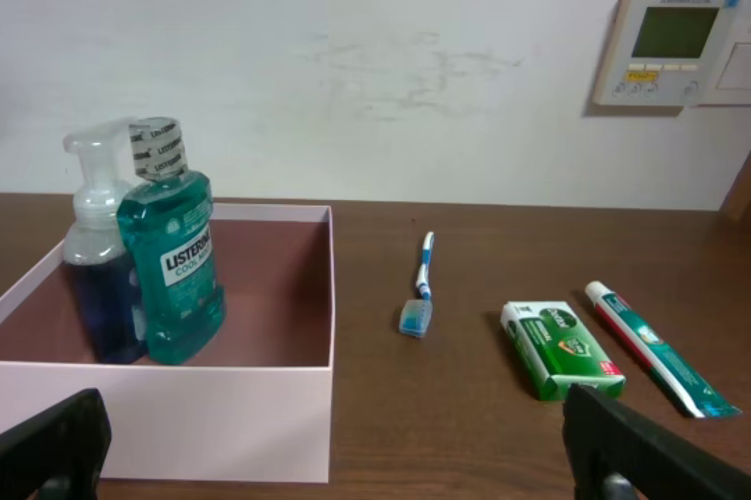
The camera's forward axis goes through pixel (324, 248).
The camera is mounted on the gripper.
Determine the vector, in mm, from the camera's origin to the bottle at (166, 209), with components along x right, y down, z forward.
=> (-100, -25, 285)
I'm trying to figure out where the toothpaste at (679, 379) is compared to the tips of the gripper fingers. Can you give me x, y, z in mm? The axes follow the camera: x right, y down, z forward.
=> (256, 60, 226)
